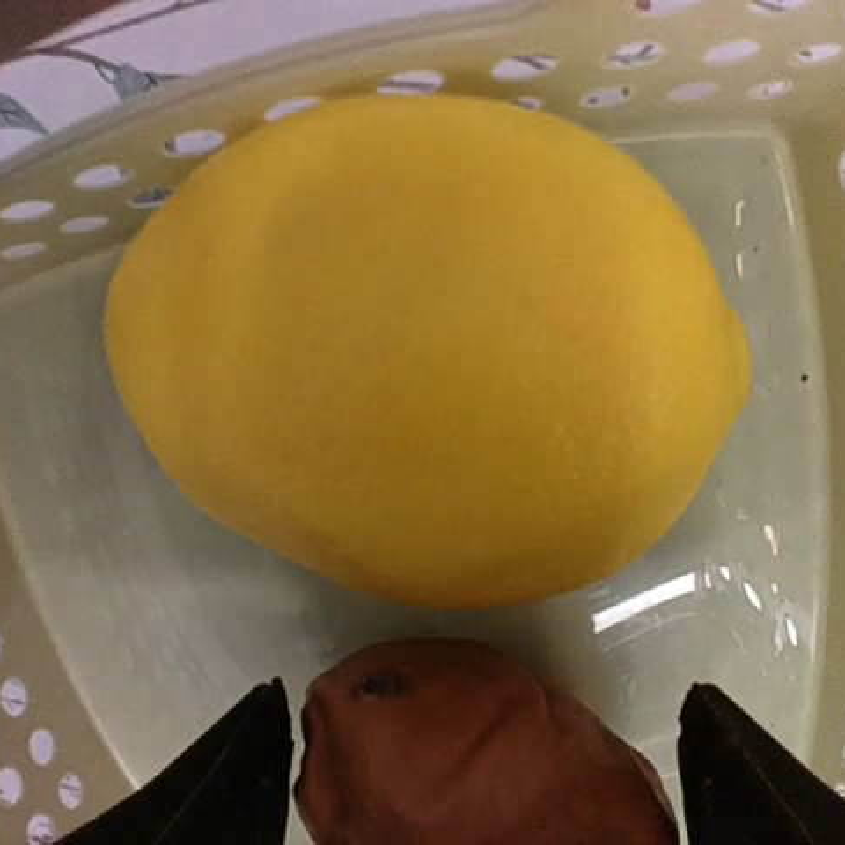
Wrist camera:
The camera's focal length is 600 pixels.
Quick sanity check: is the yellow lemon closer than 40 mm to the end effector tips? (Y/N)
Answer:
N
